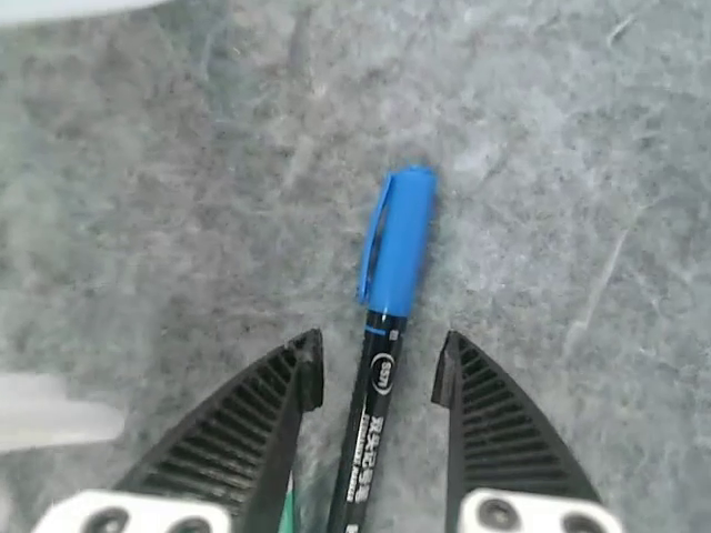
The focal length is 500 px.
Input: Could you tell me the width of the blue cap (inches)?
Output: 0.7 inches
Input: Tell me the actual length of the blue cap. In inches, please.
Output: 1.6 inches
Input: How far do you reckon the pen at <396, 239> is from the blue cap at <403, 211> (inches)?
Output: 0.3 inches
